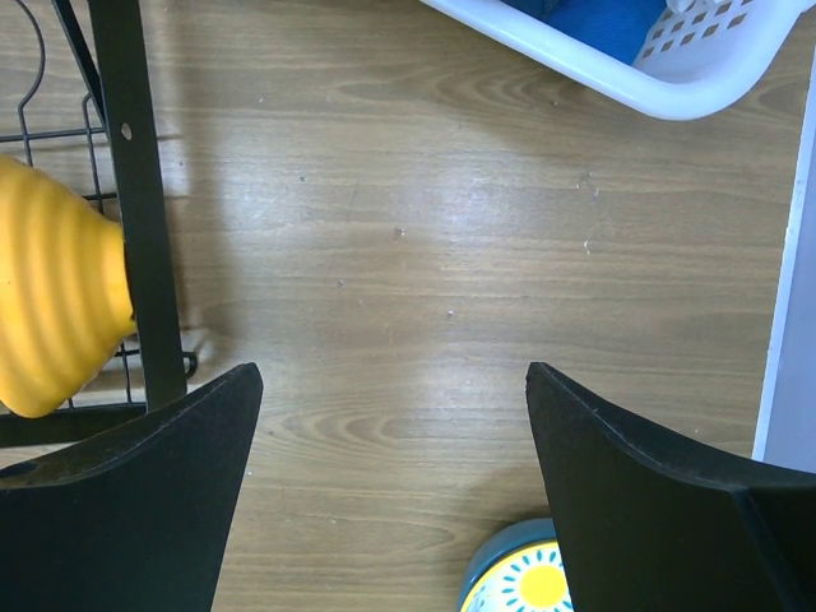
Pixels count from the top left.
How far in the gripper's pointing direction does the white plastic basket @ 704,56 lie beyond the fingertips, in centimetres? I'd say 13.8 cm.
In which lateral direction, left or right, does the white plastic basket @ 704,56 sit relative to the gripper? Pretty sure it's right.
